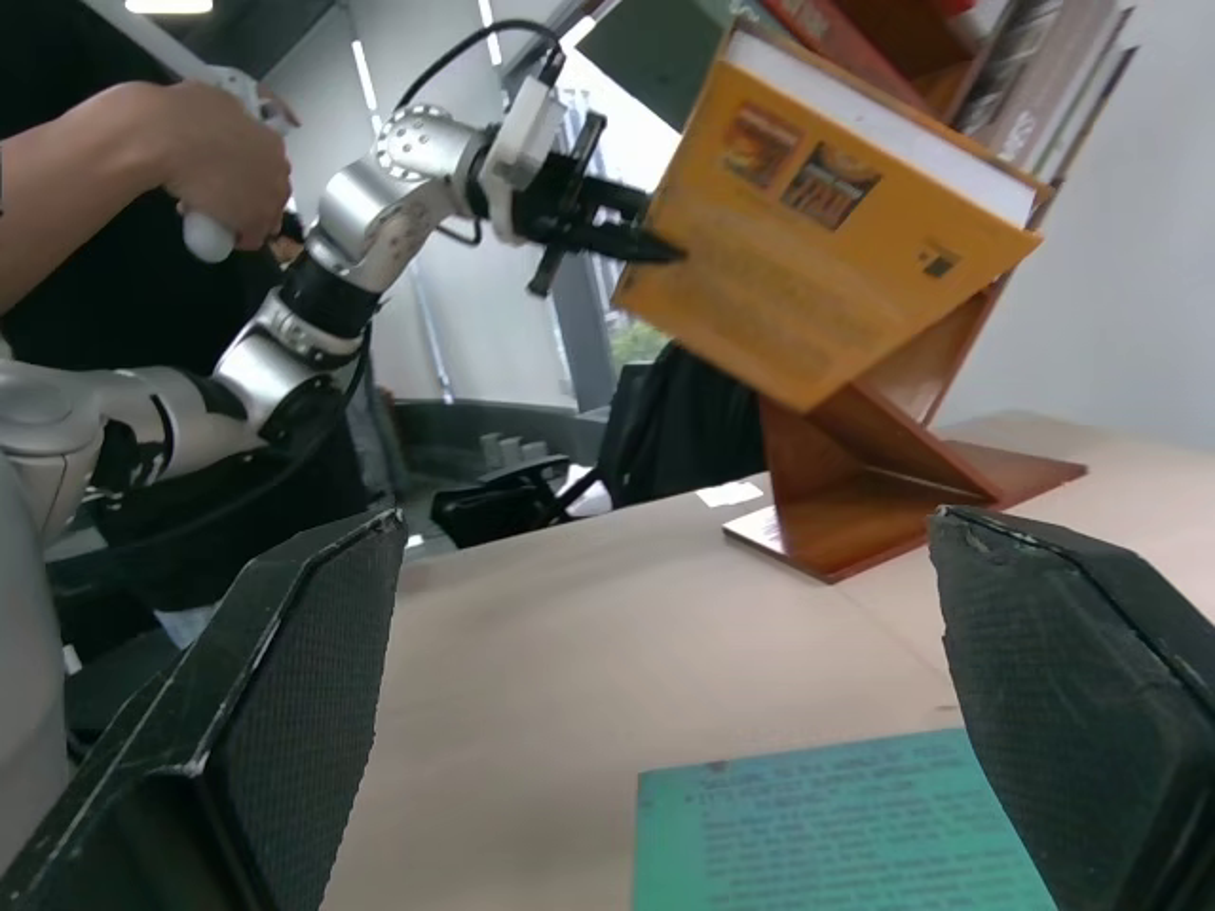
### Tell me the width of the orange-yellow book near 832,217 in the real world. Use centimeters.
Approximately 17.1 cm

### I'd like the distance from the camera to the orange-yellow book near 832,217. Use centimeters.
Approximately 38.6 cm

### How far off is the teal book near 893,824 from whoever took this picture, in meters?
Approximately 0.300 m

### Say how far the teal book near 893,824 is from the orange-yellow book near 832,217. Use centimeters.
Approximately 28.8 cm

